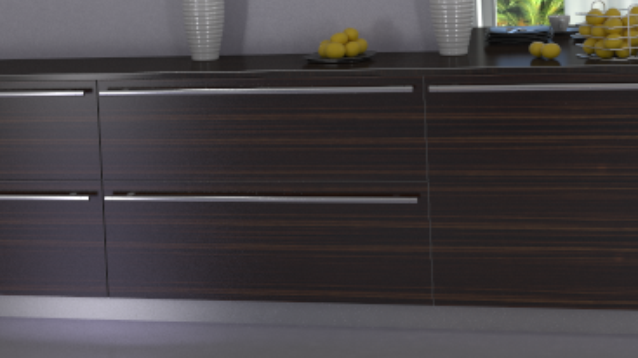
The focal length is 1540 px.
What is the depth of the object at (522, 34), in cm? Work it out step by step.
Edges: (485, 35), (549, 34)
Physical span ≈ 23.0 cm
Span in the image = √((549 - 485)² + (35 - 34)²) = 64 px
Depth = focal length · physical span / span in the image = 1540 · 23.0 / 64 = 553.4 cm
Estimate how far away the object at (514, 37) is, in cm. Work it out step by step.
Edges: (485, 40), (552, 35)
Physical span ≈ 24.2 cm
Span in the image = √((552 - 485)² + (40 - 35)²) = 67 px
Depth = focal length · physical span / span in the image = 1540 · 24.2 / 67 = 556.2 cm
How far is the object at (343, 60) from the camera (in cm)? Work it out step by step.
Edges: (304, 60), (374, 56)
Physical span ≈ 23.8 cm
Span in the image = √((374 - 304)² + (60 - 56)²) = 70 px
Depth = focal length · physical span / span in the image = 1540 · 23.8 / 70 = 523.6 cm
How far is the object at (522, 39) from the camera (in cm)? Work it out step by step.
Edges: (485, 39), (550, 39)
Physical span ≈ 23.1 cm
Span in the image = 550 - 485 = 65 px
Depth = focal length · physical span / span in the image = 1540 · 23.1 / 65 = 547.3 cm
